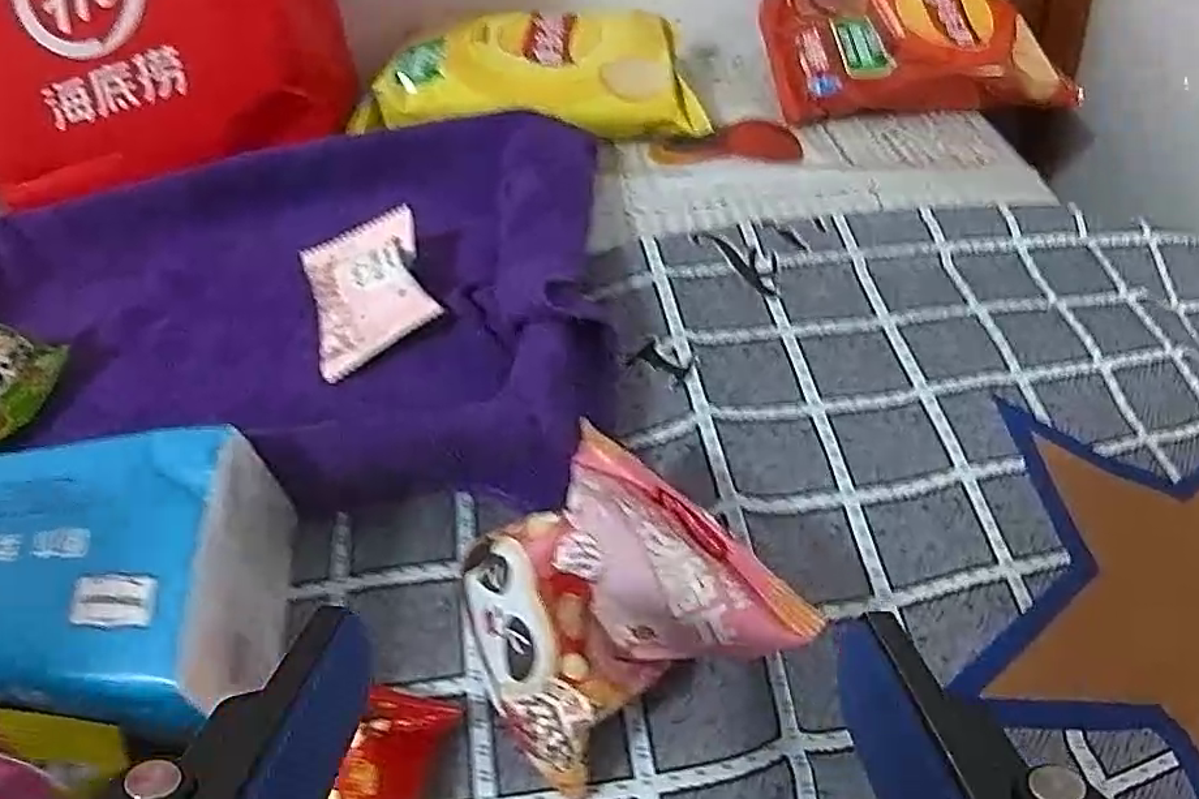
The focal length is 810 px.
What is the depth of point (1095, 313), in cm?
30.0
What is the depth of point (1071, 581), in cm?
21.7
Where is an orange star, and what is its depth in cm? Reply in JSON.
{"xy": [1174, 568], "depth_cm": 21.3}
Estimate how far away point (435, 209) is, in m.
0.367
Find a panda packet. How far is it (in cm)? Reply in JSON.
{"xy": [604, 630], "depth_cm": 18.1}
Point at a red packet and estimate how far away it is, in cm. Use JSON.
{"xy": [368, 797], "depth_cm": 17.6}
